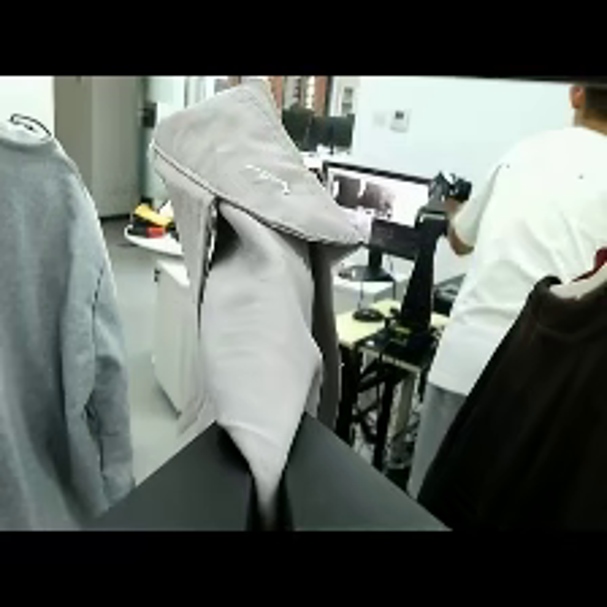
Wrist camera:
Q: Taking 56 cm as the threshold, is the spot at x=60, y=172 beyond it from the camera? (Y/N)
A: Y.
